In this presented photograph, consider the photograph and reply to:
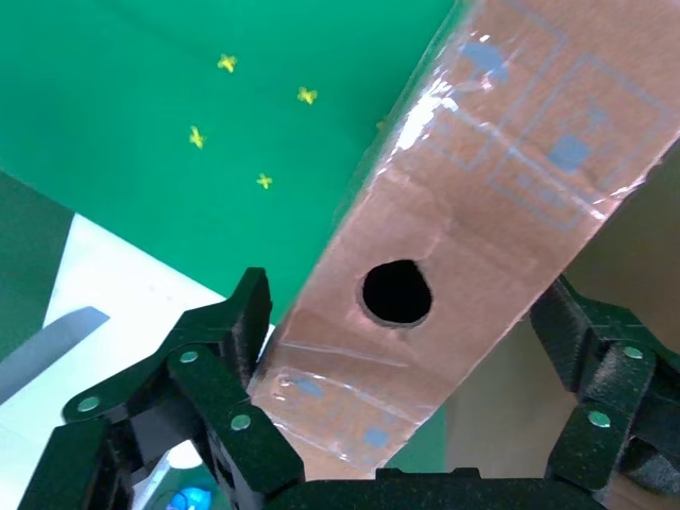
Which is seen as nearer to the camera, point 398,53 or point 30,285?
point 398,53

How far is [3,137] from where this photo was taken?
0.453 meters

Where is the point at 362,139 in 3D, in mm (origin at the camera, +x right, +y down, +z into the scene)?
(19, -93, 375)

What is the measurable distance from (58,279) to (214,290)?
0.190m

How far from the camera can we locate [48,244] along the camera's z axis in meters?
0.513

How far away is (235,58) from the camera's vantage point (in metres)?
0.369

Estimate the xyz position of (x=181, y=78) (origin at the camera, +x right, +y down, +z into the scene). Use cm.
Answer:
(-12.8, -14.3, 38.5)

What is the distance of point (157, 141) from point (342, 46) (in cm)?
18.5

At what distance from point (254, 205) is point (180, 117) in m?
0.096

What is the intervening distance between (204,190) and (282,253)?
0.297 feet

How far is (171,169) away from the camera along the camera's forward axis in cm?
43.0

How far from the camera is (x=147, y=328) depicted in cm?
53.6

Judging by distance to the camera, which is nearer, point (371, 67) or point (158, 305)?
point (371, 67)

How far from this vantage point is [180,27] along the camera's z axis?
36.5 centimetres

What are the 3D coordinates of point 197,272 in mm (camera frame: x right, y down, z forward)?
(-144, 18, 481)

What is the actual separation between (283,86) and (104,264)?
285 millimetres

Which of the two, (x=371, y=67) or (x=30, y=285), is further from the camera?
(x=30, y=285)

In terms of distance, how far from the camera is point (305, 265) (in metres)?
0.444

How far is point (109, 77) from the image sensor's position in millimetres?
398

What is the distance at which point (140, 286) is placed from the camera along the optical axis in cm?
51.0

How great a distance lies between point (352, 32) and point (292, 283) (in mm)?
231
